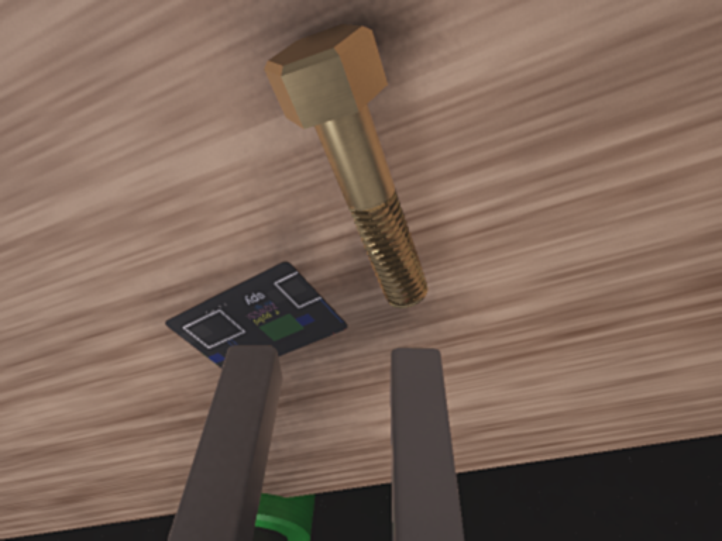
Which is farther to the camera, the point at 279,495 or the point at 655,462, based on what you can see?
the point at 655,462

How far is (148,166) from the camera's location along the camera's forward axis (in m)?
0.189

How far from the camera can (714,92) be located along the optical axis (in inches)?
6.31

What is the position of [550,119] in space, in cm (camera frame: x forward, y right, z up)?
(16.9, 6.9, 5.5)

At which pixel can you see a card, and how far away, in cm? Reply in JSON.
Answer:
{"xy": [260, 316], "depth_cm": 24.3}

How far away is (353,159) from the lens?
0.155 metres

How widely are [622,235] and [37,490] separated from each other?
0.487 m

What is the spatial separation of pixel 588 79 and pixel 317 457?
29.3 cm

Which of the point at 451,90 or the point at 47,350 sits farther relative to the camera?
the point at 47,350

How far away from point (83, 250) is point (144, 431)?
0.165m

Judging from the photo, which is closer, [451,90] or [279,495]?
[451,90]

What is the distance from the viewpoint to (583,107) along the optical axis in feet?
0.544

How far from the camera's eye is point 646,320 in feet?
0.767

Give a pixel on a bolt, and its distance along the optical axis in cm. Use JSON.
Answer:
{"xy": [327, 93], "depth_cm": 13.5}

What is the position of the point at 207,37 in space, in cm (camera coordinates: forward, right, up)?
(15.6, -5.2, 7.9)

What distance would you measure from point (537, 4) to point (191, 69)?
0.118m

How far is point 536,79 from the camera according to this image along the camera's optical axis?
16.0cm

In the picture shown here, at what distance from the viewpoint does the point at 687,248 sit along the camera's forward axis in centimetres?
20.4

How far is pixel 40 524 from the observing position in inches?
17.76
